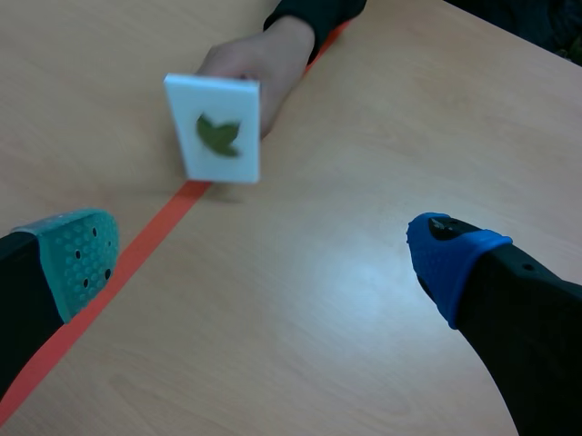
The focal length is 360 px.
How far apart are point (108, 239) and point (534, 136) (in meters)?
0.474

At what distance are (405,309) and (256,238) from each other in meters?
0.145

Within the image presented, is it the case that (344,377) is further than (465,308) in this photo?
Yes

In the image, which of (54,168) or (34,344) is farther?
(54,168)

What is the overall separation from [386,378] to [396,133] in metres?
0.249

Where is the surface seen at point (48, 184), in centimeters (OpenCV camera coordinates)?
(-22.3, -2.8, 31.5)

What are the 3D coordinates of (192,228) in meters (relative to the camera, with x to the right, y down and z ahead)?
(-0.093, 0.011, 0.316)

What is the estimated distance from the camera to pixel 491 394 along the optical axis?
11.39 inches

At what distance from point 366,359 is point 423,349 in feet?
0.166

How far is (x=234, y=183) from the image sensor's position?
0.340 meters

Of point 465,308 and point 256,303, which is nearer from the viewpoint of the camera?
point 465,308

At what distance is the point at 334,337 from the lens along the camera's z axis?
0.293 meters

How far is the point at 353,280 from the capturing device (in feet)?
1.036

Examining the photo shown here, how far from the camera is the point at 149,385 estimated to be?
10.27 inches

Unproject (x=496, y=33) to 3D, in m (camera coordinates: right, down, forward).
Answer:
(0.280, -0.258, 0.494)

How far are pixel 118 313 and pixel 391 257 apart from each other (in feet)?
0.778

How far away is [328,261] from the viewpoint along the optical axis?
32.0cm

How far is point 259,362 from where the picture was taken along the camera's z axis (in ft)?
0.910

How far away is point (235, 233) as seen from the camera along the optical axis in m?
0.320

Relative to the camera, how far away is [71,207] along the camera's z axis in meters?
0.309

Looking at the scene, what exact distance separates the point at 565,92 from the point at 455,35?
0.528 ft

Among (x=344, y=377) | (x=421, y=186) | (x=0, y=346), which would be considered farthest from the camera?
(x=421, y=186)

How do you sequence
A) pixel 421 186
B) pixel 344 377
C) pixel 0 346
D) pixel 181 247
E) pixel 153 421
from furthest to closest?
pixel 421 186 > pixel 181 247 > pixel 344 377 > pixel 153 421 > pixel 0 346
